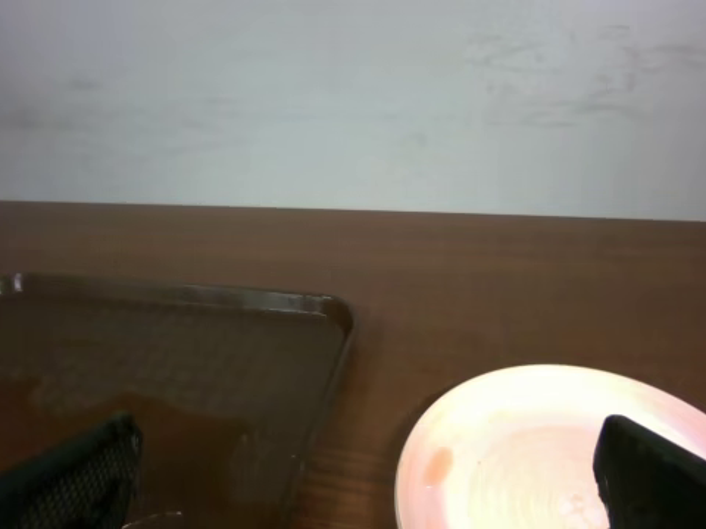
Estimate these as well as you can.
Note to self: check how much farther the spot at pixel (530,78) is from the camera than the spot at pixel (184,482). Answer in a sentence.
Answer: In this image, the spot at pixel (530,78) is behind the spot at pixel (184,482) by roughly 0.230 m.
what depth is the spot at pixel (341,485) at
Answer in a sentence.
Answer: The distance from the camera to the spot at pixel (341,485) is 0.280 m.
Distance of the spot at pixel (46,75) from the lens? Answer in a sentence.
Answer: In this image, the depth of the spot at pixel (46,75) is roughly 0.652 m.
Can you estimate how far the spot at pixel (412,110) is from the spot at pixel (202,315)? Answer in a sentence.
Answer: A straight line from the spot at pixel (202,315) to the spot at pixel (412,110) would be 0.334 m long.
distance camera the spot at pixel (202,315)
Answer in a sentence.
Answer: The camera depth at the spot at pixel (202,315) is 0.446 m.
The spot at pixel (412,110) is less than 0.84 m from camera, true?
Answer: yes
